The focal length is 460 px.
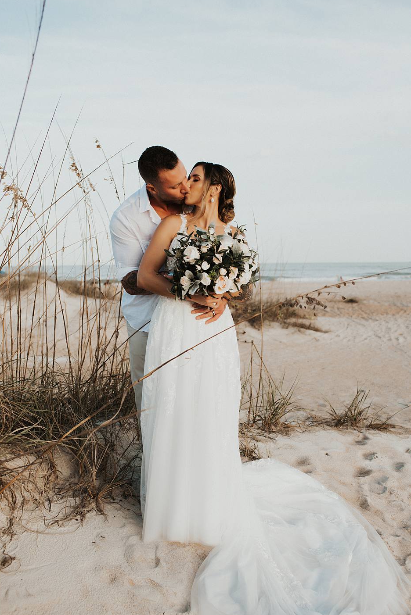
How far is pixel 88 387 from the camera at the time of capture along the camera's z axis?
3.38m

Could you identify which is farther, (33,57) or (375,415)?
(375,415)

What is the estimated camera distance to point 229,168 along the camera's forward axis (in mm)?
2871

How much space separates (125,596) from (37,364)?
415 centimetres

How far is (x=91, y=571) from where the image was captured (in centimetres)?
233

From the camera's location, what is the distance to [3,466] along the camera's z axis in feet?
8.67

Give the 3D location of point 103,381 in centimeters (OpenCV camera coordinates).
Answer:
(-85, 62, 380)

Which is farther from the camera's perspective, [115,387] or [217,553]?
[115,387]

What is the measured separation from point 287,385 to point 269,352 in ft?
5.95

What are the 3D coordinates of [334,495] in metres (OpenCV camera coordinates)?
(0.91, 1.32, 3.18)

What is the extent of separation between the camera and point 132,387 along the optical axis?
360 centimetres

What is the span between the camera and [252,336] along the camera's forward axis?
8754 mm

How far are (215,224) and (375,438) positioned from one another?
2944 mm

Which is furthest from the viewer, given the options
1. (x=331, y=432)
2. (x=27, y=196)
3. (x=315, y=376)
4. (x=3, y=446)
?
(x=315, y=376)

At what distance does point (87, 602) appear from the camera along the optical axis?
7.01 feet

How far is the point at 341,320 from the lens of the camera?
11313 millimetres

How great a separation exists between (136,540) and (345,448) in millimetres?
2293

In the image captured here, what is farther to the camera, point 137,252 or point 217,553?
point 137,252

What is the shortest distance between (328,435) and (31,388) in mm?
2806

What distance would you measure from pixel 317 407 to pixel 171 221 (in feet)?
12.1

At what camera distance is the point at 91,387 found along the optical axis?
354 cm

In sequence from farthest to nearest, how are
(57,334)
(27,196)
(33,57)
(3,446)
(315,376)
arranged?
(57,334) → (315,376) → (27,196) → (3,446) → (33,57)

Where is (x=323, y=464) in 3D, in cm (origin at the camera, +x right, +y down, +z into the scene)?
(100, 133, 383)
